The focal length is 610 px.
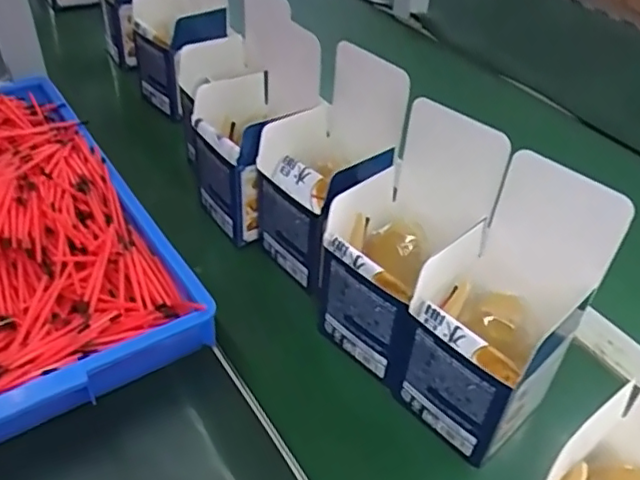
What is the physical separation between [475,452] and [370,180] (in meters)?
0.204

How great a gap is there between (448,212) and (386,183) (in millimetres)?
78

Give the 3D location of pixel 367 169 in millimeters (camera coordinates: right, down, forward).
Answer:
(36, -53, 466)

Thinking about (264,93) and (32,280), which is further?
(264,93)

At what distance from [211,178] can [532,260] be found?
0.976 ft

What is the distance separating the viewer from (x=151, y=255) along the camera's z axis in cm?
49.4

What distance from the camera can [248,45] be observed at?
0.681 meters

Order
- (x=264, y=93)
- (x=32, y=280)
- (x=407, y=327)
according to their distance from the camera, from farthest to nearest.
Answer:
1. (x=264, y=93)
2. (x=32, y=280)
3. (x=407, y=327)

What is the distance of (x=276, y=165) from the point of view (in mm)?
540

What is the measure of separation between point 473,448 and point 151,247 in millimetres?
283

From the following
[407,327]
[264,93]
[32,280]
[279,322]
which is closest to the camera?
[407,327]

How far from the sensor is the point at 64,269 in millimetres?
468

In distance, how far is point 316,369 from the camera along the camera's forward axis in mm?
503

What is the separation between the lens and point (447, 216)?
0.521m

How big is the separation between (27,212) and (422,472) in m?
0.355

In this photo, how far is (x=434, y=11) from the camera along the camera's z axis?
3.420ft

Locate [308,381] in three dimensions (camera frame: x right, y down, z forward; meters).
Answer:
(-0.009, 0.116, 0.502)

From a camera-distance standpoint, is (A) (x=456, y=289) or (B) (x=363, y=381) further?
(B) (x=363, y=381)

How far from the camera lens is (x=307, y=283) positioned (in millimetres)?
528

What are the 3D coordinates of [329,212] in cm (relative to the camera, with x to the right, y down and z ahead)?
(0.7, -2.0, 43.8)

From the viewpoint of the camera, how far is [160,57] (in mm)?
716

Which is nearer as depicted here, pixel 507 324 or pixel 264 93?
pixel 507 324

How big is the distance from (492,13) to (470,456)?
0.845 meters
